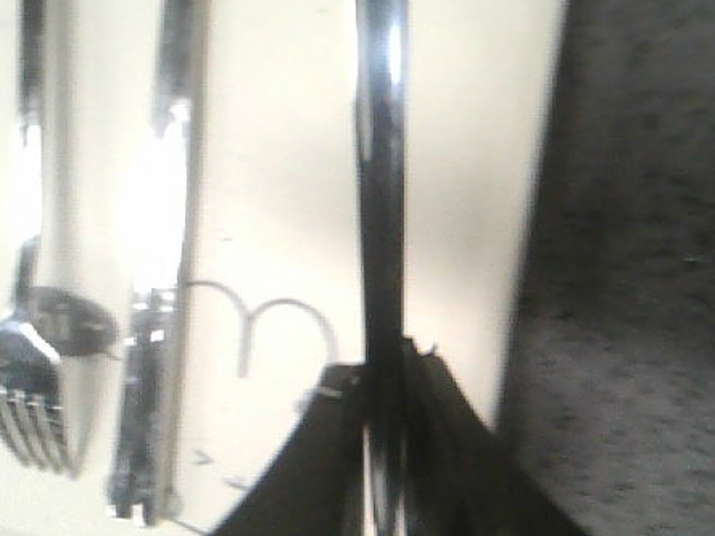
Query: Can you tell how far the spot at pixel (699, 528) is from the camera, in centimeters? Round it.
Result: The depth is 19 centimeters.
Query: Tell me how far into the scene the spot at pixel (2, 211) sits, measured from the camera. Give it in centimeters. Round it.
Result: The spot at pixel (2, 211) sits about 21 centimeters away.
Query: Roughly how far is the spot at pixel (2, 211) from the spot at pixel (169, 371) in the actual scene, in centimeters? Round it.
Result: roughly 6 centimeters
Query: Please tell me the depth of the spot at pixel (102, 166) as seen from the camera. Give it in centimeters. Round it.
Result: Looks like 20 centimeters.
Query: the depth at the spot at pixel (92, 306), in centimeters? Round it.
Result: The camera is 21 centimeters from the spot at pixel (92, 306).
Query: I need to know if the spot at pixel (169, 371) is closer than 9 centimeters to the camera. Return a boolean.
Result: false
